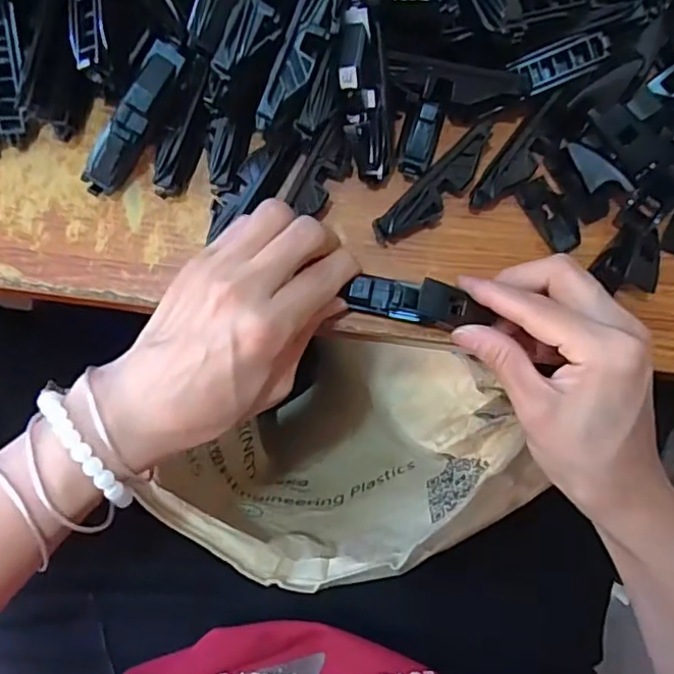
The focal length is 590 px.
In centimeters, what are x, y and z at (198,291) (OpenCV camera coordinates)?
(-5.9, -1.9, 24.9)

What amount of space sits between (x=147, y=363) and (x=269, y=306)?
0.195 feet

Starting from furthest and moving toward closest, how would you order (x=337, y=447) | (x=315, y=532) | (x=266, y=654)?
(x=337, y=447) → (x=315, y=532) → (x=266, y=654)

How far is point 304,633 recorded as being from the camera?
33.6 centimetres

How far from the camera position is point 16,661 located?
35.4 centimetres

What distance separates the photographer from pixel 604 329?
0.798ft

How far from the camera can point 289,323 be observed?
24.2 cm

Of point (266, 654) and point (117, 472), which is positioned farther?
point (266, 654)

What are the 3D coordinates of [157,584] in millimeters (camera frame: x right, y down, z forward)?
(-116, 161, 380)

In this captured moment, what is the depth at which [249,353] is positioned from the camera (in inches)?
9.27

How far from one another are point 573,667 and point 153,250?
15.62 inches

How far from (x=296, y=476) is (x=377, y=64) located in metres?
0.415

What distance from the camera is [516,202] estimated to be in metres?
0.312

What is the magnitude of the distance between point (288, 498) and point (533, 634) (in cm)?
22.9

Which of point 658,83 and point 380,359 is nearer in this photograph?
point 658,83

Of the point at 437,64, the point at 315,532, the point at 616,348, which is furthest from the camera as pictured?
the point at 315,532

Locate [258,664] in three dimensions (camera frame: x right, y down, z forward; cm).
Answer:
(-4.3, 18.1, 32.3)

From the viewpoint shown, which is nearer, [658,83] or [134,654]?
[658,83]

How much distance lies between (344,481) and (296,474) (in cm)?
6.5

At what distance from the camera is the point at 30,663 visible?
353mm

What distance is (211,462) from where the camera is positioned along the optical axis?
51.9cm

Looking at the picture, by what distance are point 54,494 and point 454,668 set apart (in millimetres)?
349

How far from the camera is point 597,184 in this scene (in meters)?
0.300
